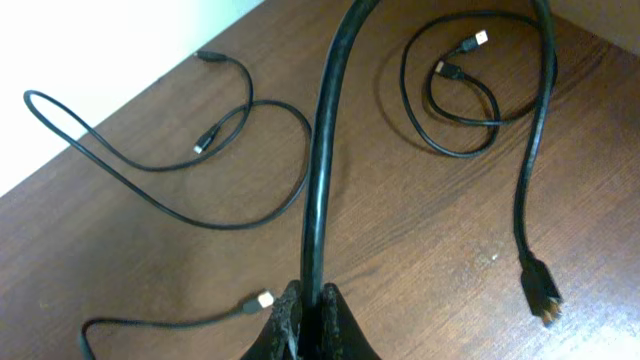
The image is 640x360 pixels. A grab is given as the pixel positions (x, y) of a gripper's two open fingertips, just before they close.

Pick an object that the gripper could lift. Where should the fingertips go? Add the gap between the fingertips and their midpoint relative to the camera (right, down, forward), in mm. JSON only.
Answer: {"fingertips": [[460, 36], [488, 53]], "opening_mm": 43, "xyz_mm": [196, -168, 402]}

